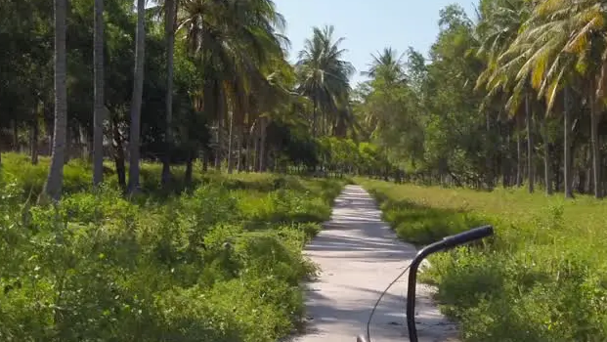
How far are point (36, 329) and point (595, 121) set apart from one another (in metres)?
34.4

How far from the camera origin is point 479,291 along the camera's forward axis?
10.4 m

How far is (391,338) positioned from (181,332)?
2291 mm

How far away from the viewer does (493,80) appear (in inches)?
1763

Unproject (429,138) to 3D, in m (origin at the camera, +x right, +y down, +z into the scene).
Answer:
(8.49, -2.20, 60.64)

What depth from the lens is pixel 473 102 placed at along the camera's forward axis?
5947 centimetres

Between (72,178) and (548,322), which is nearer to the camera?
(548,322)

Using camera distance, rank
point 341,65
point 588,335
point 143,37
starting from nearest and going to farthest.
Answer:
point 588,335 → point 143,37 → point 341,65

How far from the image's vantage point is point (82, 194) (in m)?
20.0

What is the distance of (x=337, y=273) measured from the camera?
1385cm

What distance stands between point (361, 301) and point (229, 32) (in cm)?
2849

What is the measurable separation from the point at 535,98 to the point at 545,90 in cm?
676

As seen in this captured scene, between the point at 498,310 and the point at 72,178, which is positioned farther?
the point at 72,178

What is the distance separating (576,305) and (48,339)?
14.7 feet

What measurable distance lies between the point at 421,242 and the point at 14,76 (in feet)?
52.0

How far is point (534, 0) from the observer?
126 feet

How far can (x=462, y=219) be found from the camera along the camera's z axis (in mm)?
20485

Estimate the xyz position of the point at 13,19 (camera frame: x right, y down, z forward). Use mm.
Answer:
(-8862, -4657, 29106)

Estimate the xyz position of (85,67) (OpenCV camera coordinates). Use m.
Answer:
(-6.98, -3.31, 30.26)

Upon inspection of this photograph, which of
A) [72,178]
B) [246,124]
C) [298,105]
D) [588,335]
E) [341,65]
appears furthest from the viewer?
[341,65]

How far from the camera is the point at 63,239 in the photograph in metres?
8.87

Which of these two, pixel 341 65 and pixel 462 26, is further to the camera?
pixel 341 65

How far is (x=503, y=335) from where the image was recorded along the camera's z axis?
7586 mm
